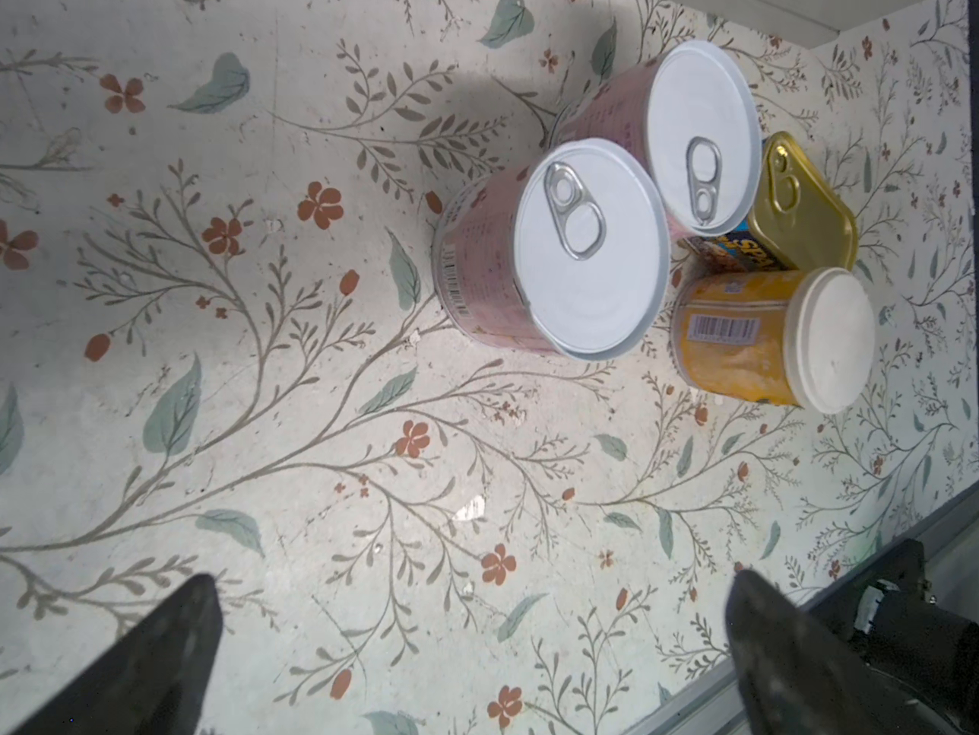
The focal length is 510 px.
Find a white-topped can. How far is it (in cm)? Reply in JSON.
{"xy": [553, 243], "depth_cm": 17.7}
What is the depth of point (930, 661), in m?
0.357
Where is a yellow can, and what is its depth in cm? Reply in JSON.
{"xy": [771, 335], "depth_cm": 24.4}
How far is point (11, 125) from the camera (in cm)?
15.0
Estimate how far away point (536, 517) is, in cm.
24.9
